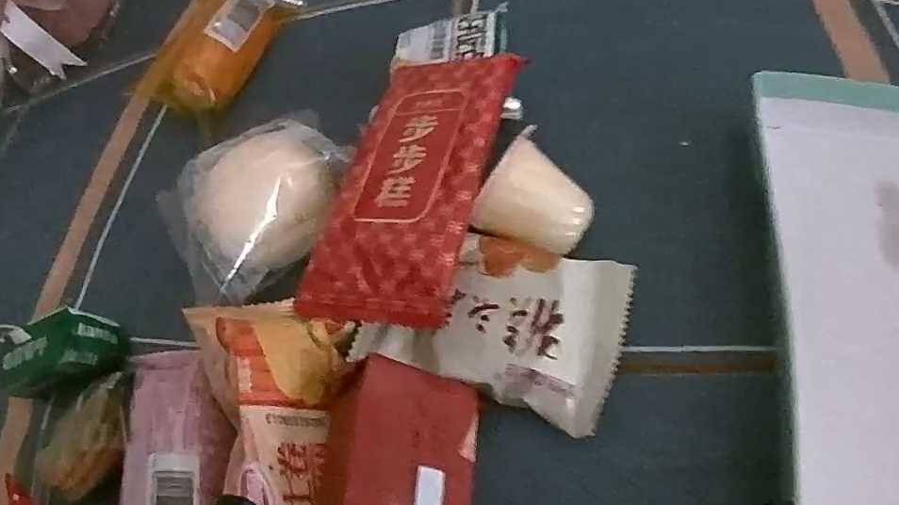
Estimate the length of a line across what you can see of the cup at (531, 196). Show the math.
Real span ≈ 3.9 cm
Endpoints: (492, 170), (585, 232)
Span in the image = √((585 - 492)² + (232 - 170)²) = 112 px
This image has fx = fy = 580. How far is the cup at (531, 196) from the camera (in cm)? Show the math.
Depth = focal length · real span / span in the image = 580 · 3.9 / 112 = 20.2 cm
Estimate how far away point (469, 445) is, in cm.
17.6
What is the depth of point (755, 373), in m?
0.185
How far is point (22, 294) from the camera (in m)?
0.271
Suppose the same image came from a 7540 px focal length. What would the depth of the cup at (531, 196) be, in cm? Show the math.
Depth = focal length · real span / span in the image = 7540 · 3.9 / 112 = 262.6 cm
